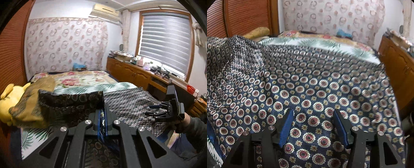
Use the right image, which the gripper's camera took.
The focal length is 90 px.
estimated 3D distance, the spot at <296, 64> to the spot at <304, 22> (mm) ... 2075
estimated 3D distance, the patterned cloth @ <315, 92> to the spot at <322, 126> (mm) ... 59
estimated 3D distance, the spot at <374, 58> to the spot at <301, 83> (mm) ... 293
